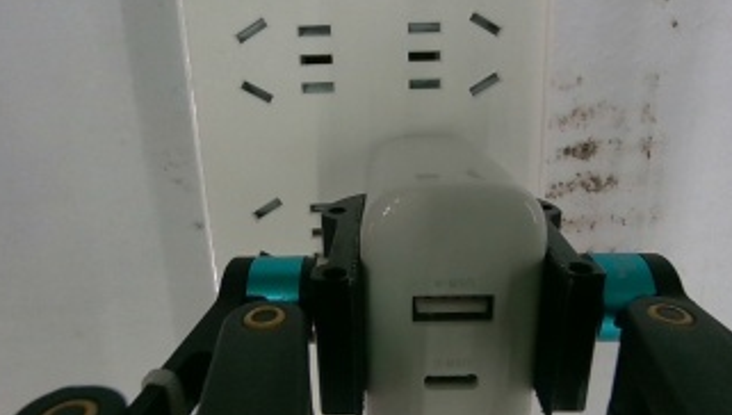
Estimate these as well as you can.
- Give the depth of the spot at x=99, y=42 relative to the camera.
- 14.1 cm
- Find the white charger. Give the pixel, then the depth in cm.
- x=450, y=299, 8.3 cm
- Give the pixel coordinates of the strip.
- x=363, y=71
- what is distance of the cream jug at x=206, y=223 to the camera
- The camera can't see the cream jug from here.
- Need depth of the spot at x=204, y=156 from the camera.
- 12.1 cm
